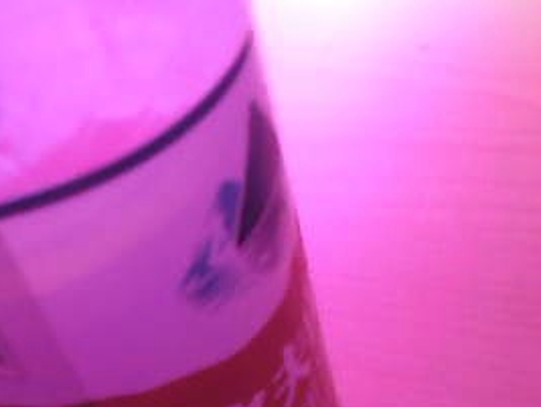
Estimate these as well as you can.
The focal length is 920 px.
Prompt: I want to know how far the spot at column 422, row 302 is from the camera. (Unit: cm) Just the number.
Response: 24.7

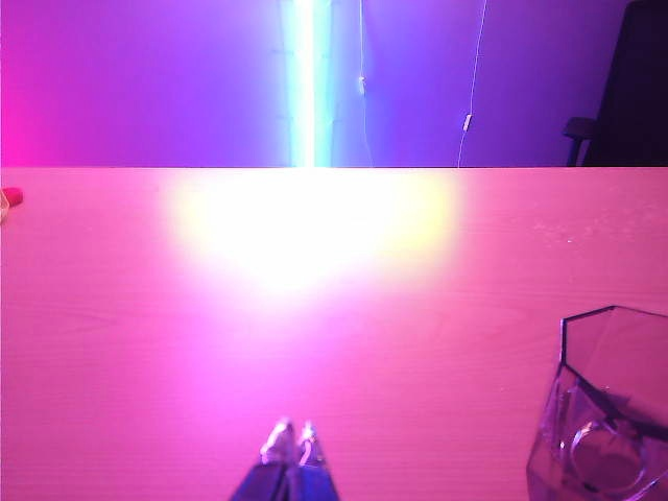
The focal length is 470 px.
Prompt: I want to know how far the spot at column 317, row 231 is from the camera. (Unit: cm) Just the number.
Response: 52.6

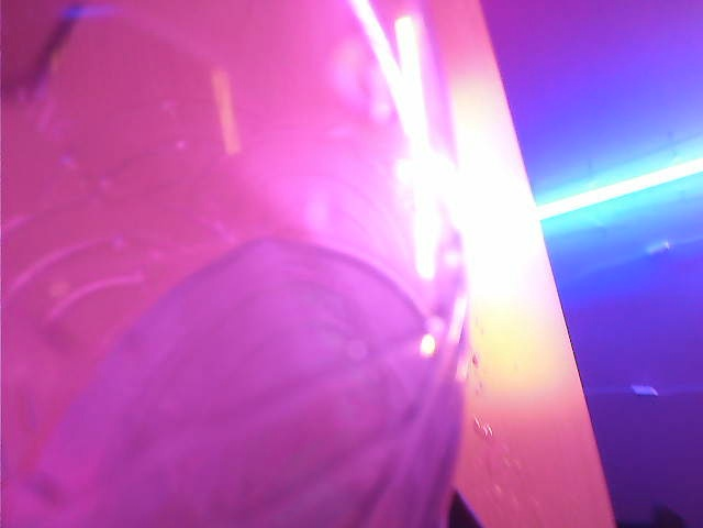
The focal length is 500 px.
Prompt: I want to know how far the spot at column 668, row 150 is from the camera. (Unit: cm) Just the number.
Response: 144.2

